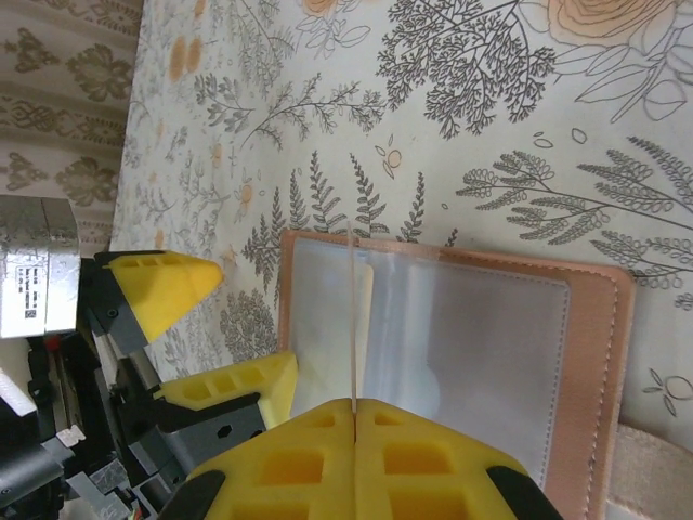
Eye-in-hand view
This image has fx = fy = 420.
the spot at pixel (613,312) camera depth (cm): 11
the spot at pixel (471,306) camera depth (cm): 14
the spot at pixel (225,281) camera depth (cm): 29
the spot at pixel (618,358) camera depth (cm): 11
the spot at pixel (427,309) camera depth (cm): 16
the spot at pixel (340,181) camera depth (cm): 20
